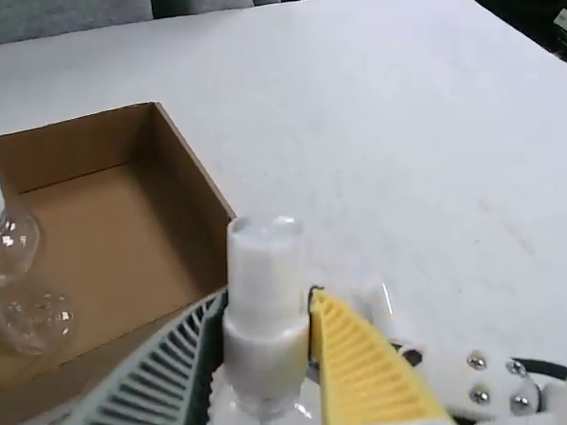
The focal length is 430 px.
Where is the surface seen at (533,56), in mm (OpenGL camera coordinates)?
(307, 192, -540)

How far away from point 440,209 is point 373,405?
0.992 ft

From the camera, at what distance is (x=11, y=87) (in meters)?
0.360

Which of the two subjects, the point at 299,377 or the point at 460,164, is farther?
the point at 460,164

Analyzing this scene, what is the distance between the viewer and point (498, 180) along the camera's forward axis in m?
0.393

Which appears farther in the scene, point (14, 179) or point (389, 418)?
point (14, 179)

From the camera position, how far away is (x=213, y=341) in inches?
4.24

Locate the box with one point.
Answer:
[111,185]

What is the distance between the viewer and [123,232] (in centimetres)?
29.4

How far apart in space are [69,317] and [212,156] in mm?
162

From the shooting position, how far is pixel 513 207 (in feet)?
1.235

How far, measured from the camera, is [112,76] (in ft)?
1.283

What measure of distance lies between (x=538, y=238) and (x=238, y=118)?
0.891 feet

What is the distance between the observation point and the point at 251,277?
10.5 cm

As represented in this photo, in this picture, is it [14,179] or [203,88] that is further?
[203,88]

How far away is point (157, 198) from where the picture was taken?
0.315 meters

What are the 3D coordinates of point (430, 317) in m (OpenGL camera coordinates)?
(0.100, -0.072, -0.299)

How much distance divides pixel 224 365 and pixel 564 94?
538 millimetres
